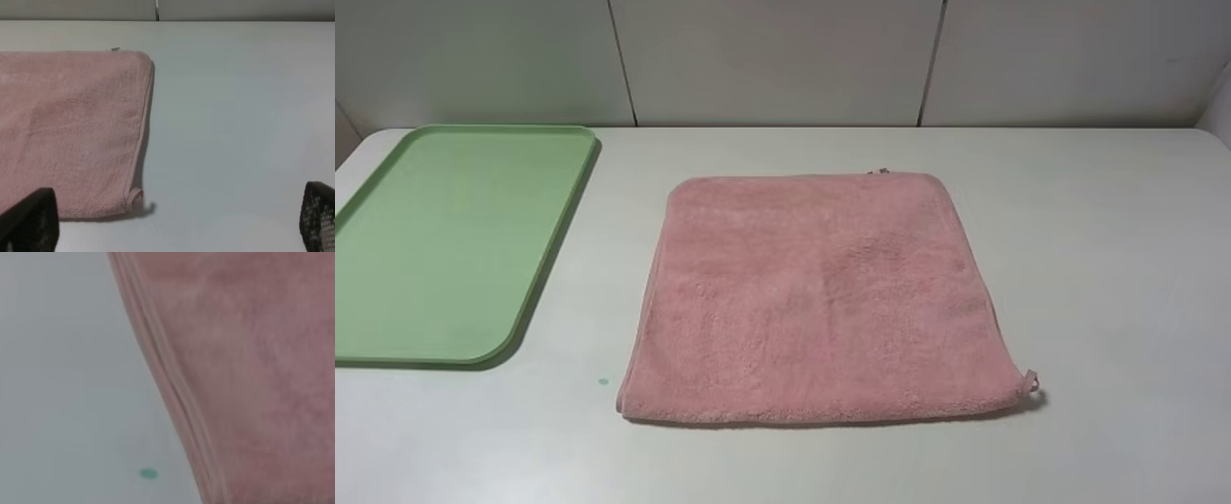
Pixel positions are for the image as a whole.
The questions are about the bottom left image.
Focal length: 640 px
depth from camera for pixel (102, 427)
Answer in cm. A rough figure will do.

35 centimeters.

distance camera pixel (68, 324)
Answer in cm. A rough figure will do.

38 centimeters.

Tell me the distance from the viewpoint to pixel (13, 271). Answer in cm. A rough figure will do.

40 centimeters.

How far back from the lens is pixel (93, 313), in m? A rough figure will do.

0.39 meters.

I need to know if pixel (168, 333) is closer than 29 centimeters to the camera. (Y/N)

N.

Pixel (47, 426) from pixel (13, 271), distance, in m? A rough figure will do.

0.11 meters.

